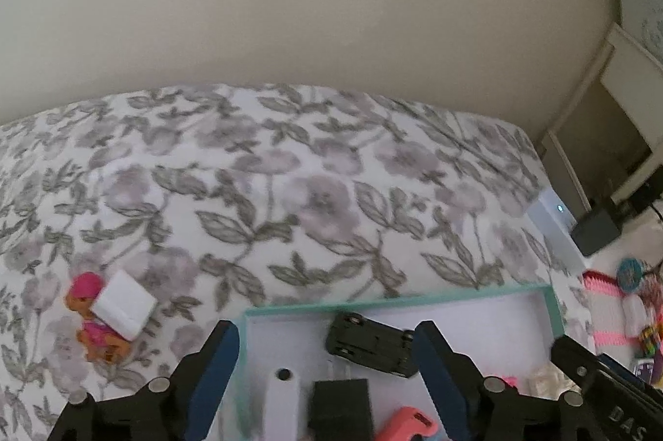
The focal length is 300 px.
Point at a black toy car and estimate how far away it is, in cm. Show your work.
Location: (369, 342)
Edges: (367, 367), (381, 322)
Size in the image = √((381 − 367)² + (367 − 322)²) = 47 px
Physical size ≈ 3.4 cm
Distance = focal length × physical size ÷ size in the image = 300 × 3.4 ÷ 47 = 21.7 cm
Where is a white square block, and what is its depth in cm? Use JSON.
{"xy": [123, 303], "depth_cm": 18.5}
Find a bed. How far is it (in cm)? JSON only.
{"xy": [277, 186], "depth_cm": 27.4}
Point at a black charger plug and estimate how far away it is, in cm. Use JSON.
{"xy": [340, 415], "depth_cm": 17.4}
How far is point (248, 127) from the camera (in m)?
0.323
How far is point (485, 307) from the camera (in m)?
0.247
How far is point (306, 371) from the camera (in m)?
0.211
